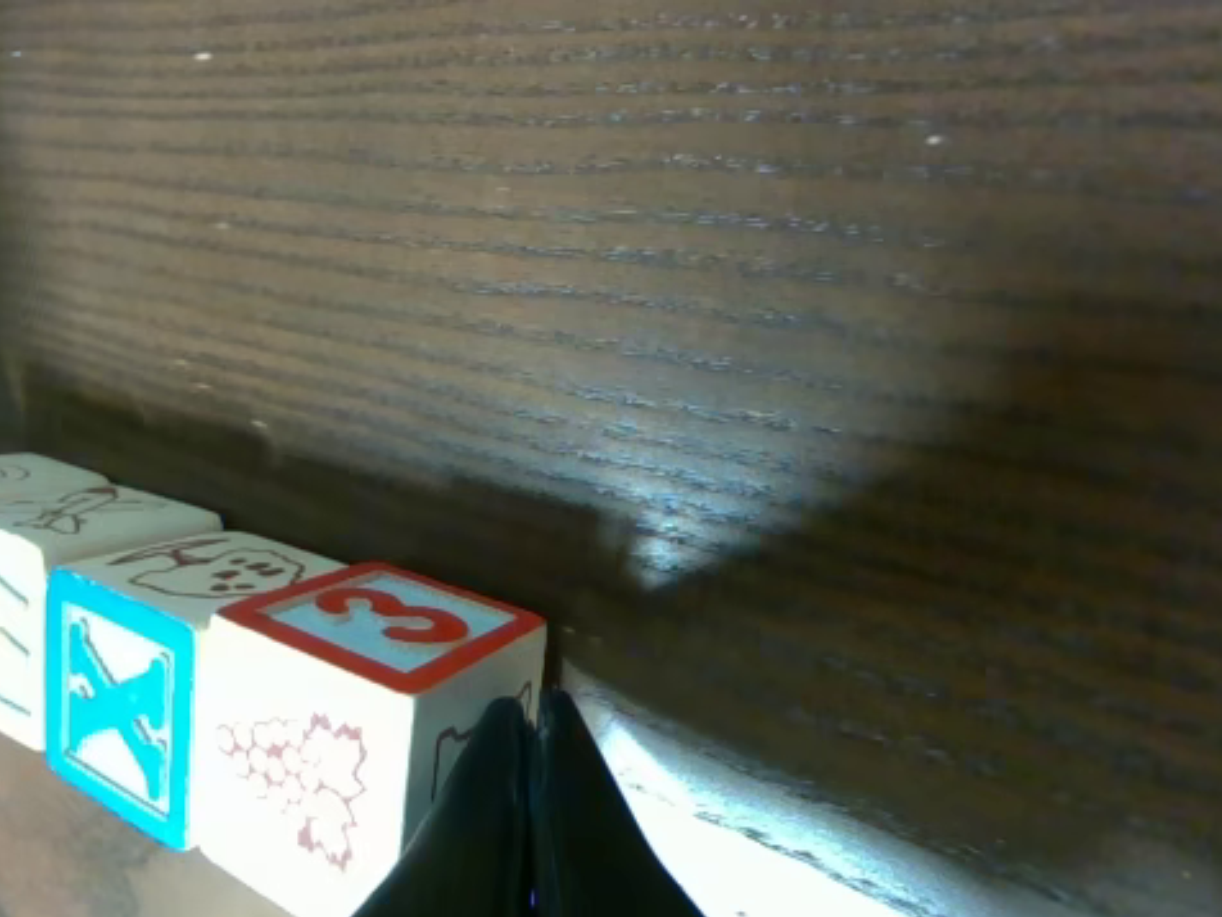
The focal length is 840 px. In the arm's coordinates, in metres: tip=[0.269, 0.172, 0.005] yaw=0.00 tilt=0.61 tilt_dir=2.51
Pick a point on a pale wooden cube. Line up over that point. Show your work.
Pale wooden cube: pixel (355, 666)
Spot straight below the gripper: (503, 764)
Offset right in the picture ≈ -0.010 m
Offset up in the picture ≈ 0.014 m
Picture right, in the arm's axes = (cos(yaw), sin(yaw)) = (cos(0.00), sin(0.00)) = (1.000, 0.000)
Picture up, in the arm's axes = (-sin(yaw), cos(yaw)) = (0.000, 1.000)
Move = offset right × picture right + offset up × picture up = -0.010 × (1.000, 0.000) + 0.014 × (0.000, 1.000) = (-0.010, 0.014) m
Target = tip + move = (0.269, 0.172) + (-0.010, 0.014) = (0.259, 0.186) m
Distance to move = √((-0.010)² + 0.014²) = 0.017 m
Lined up already (within 0.02 m)? 0.017 < 0.02, so yes
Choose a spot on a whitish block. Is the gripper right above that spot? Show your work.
Whitish block: pixel (134, 602)
Spot straight below the gripper: (503, 764)
Offset right in the picture ≈ -0.043 m
Offset up in the picture ≈ 0.017 m
Picture right, in the arm's axes = (cos(yaw), sin(yaw)) = (cos(0.00), sin(0.00)) = (1.000, 0.000)
Picture up, in the arm's axes = (-sin(yaw), cos(yaw)) = (0.000, 1.000)
Move = offset right × picture right + offset up × picture up = -0.043 × (1.000, 0.000) + 0.017 × (0.000, 1.000) = (-0.043, 0.017) m
Target = tip + move = (0.269, 0.172) + (-0.043, 0.017) = (0.226, 0.189) m
Distance to move = √((-0.043)² + 0.017²) = 0.046 m
Lined up (within 0.02 m)? 0.046 ≥ 0.02, so no
